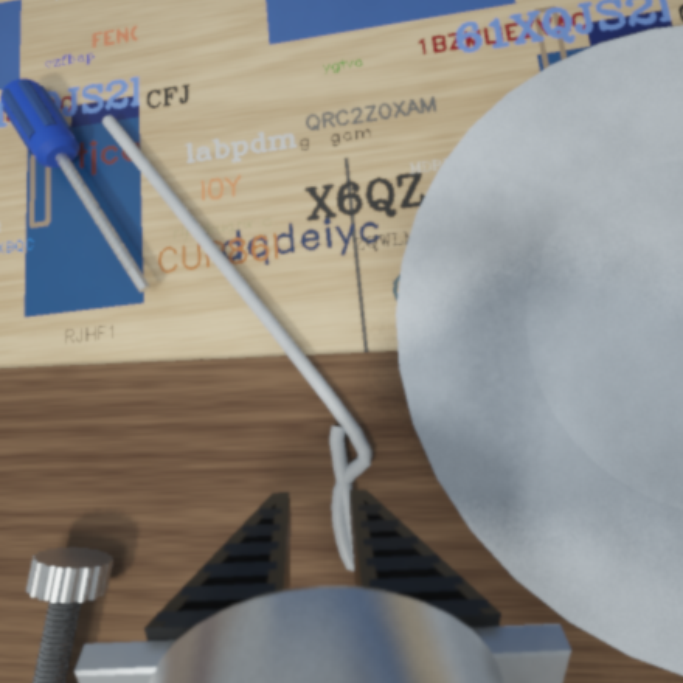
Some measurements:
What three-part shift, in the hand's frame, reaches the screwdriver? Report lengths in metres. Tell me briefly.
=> I'd say 0.115 metres left, 0.066 metres up and 0.151 metres forward.
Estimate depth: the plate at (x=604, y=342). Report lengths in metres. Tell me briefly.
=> About 0.214 metres from the camera.
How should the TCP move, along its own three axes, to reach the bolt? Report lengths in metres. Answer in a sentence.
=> Move the gripper 0.091 metres left, 0.066 metres down and 0.030 metres forward.
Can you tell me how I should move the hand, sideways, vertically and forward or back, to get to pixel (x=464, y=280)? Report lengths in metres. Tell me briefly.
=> That's 0.059 metres right, 0.027 metres up and 0.089 metres forward.
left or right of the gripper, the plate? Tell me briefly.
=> Should be right.
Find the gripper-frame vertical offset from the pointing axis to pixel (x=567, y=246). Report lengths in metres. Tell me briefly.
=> Roughly 0.037 metres up.
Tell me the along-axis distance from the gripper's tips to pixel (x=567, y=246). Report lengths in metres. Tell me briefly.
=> 0.098 metres in the pointing direction.
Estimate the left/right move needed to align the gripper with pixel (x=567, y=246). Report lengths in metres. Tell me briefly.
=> Approximately 0.101 metres right.
